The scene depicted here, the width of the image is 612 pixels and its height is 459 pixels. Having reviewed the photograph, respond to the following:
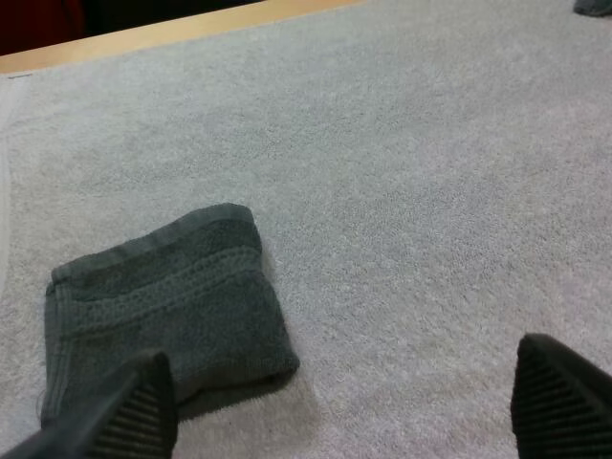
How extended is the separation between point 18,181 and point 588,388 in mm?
503

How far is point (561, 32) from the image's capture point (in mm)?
544

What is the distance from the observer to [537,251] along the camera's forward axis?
1.261 feet

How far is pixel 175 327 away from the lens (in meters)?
0.35

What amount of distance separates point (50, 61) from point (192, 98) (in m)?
0.20

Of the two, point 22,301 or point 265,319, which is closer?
point 265,319

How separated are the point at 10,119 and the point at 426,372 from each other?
0.45 metres

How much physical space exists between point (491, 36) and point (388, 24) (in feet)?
0.33

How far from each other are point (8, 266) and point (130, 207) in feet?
0.31

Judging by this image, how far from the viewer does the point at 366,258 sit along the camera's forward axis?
0.39 metres

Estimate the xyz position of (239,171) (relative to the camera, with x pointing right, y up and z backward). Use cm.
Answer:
(-6.3, 5.5, -46.6)

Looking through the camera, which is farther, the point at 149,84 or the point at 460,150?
the point at 149,84

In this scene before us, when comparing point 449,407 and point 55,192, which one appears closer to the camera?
point 449,407

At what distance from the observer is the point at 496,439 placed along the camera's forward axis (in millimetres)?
305

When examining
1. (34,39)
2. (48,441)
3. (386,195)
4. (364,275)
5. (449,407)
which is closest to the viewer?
(48,441)

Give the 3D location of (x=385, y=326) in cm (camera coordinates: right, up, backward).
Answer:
(4.1, -5.3, -35.8)

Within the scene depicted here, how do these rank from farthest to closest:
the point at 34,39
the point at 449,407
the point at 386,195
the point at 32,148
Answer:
the point at 34,39 > the point at 32,148 > the point at 386,195 > the point at 449,407

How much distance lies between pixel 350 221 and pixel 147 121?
22.5 centimetres

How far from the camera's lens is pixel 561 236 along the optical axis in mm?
390

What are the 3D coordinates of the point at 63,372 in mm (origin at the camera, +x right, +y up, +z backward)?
(-149, -77, -343)

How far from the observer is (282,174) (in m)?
0.46

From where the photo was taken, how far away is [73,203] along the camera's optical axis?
46.2 centimetres

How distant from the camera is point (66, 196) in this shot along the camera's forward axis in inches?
18.43
